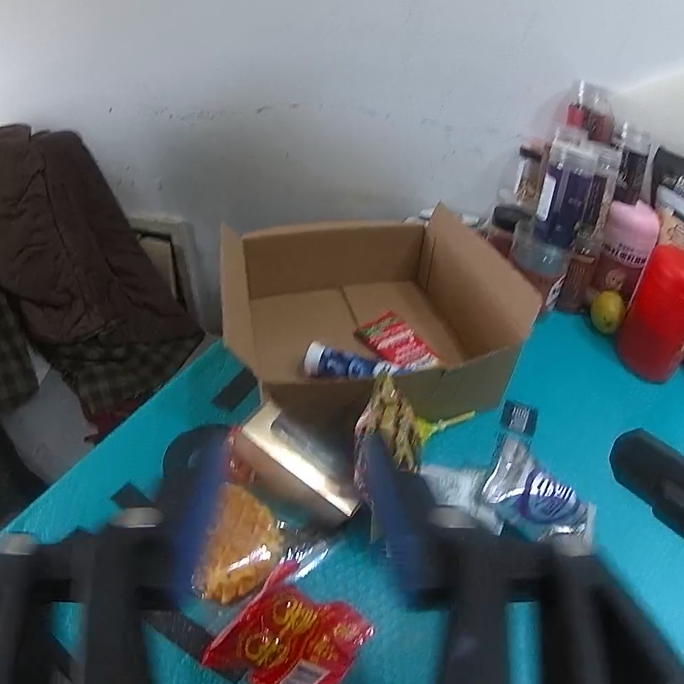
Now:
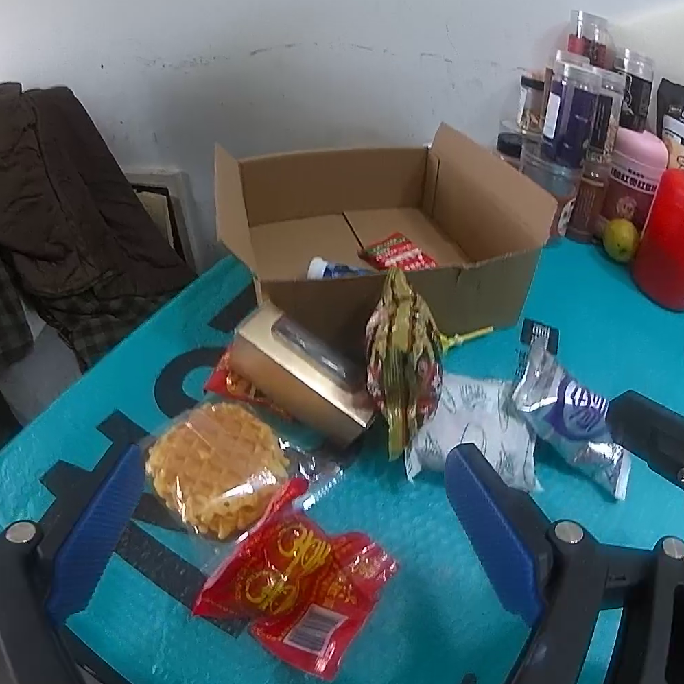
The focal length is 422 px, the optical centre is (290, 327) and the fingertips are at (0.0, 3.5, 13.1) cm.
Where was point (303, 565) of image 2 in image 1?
[293, 629]
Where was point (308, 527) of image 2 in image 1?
[299, 599]
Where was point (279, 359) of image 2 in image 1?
[276, 456]
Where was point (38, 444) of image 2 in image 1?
[56, 511]
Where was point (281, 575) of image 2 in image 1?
[275, 637]
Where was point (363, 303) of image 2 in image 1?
[354, 401]
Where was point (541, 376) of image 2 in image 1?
[512, 468]
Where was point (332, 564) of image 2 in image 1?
[318, 628]
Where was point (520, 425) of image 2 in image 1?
[488, 512]
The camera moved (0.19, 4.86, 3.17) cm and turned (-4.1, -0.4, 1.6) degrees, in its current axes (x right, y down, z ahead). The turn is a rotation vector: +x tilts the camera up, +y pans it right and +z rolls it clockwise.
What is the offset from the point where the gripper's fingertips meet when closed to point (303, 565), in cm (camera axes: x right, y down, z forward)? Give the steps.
Match in image 1: (293, 629)
Lens distortion: too large to triangulate
Estimated depth ≈ 19.5 cm
Right of the camera ≈ 0.6 cm
Down from the camera ≈ 12.4 cm
Offset = (right, down, depth) - fingertips = (0.6, 12.4, 19.5) - (0.0, 3.5, 13.1) = (0.6, 8.9, 6.4) cm
Would closing now pinch that exact spot? no
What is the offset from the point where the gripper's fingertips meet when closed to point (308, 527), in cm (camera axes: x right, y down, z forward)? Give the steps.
Match in image 1: (299, 599)
Lens distortion: too large to triangulate
Estimated depth ≈ 20.6 cm
Right of the camera ≈ 0.9 cm
Down from the camera ≈ 10.6 cm
Offset = (right, down, depth) - fingertips = (0.9, 10.6, 20.6) - (0.0, 3.5, 13.1) = (0.9, 7.1, 7.5) cm
Would closing now pinch that exact spot? no
